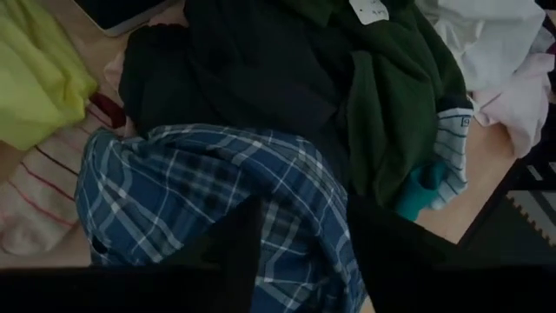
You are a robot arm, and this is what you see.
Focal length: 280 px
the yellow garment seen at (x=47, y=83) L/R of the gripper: left
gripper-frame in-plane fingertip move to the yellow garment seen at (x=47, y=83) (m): left: 0.221, then up: 0.035
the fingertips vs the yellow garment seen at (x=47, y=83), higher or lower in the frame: lower
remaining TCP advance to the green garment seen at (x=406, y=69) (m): 0.215
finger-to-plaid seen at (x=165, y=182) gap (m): 0.086
